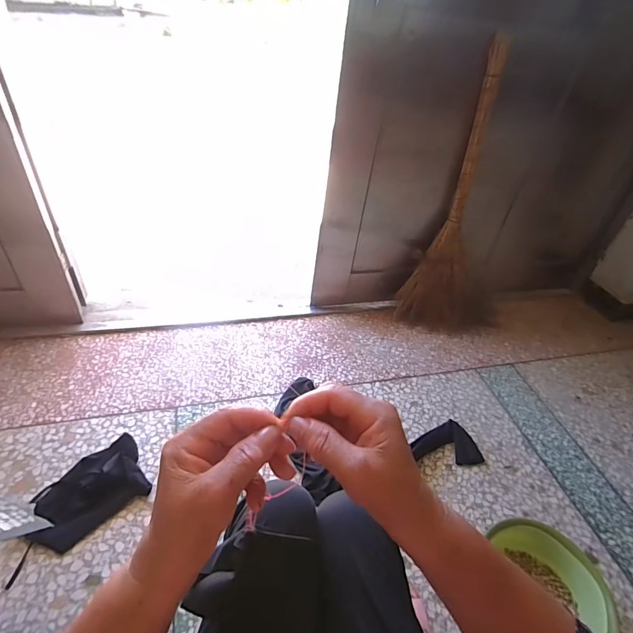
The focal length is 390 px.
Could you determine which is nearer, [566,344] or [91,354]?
[91,354]

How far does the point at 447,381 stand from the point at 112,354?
1.119 metres

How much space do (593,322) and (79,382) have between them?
5.906ft

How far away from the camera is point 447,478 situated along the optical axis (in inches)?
42.22

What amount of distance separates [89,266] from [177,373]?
1.819 feet

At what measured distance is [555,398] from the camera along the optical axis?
1.317 m

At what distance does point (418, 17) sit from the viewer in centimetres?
100.3

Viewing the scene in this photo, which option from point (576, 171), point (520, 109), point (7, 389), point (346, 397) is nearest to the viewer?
point (346, 397)

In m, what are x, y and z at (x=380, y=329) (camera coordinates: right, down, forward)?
(0.247, 0.052, 1.495)

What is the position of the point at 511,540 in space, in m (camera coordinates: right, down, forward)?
(0.481, 0.553, 0.962)

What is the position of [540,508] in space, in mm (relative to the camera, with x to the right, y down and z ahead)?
(591, 507, 1026)

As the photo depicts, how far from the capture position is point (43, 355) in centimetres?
123.6

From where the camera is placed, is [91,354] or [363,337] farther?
[363,337]

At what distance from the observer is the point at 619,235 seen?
1.586 m

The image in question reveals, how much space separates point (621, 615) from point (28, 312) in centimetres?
184.7

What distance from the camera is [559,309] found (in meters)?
1.495

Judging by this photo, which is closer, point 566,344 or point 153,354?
point 153,354

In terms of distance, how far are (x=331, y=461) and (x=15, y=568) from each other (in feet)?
3.054

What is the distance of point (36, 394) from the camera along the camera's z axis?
112.6 centimetres

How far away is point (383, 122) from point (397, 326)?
72.6 centimetres

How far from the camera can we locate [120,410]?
111.1 centimetres

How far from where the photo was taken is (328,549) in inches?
20.74

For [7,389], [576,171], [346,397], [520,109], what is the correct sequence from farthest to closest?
[576,171]
[520,109]
[7,389]
[346,397]
